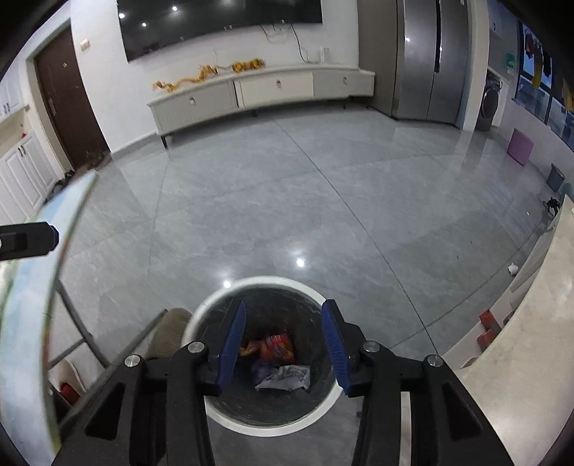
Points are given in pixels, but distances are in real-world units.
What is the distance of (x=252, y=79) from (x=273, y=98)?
23.3 centimetres

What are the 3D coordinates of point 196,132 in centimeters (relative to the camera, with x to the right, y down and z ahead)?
(-70.3, -94.8, 151.0)

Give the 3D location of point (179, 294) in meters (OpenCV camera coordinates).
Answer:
(-0.336, 0.144, 0.655)

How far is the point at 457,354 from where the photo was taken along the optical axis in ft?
1.13

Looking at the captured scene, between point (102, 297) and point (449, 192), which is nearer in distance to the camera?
point (102, 297)

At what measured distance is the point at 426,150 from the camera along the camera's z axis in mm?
1145

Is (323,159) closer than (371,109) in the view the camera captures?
Yes

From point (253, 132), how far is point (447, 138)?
5.314ft

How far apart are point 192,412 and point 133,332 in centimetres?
73.7

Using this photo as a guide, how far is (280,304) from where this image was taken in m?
0.40

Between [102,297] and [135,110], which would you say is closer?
[102,297]

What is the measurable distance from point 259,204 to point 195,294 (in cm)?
43.6

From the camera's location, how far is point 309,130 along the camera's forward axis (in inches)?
51.71

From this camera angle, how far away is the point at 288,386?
1.352ft

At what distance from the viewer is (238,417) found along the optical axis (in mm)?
247

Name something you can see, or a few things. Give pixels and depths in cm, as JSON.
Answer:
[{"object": "low white cabinet", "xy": [258, 93], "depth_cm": 133.3}, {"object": "red-orange snack wrapper", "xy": [274, 346], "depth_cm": 42.2}, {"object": "crumpled white printed wrapper", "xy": [287, 376], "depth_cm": 41.7}]

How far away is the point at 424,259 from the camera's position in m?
0.66

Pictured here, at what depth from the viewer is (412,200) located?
847 mm
